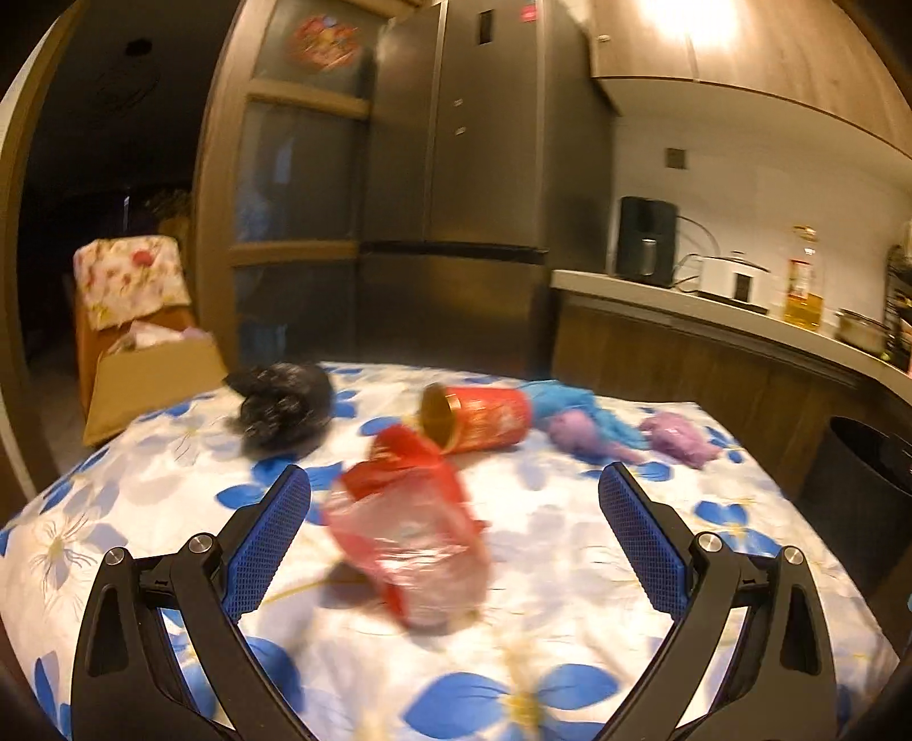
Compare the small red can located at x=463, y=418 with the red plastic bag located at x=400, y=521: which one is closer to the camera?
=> red plastic bag
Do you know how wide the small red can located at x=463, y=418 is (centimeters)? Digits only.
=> 5.2
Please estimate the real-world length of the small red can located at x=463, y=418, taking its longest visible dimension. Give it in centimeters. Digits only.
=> 10.2
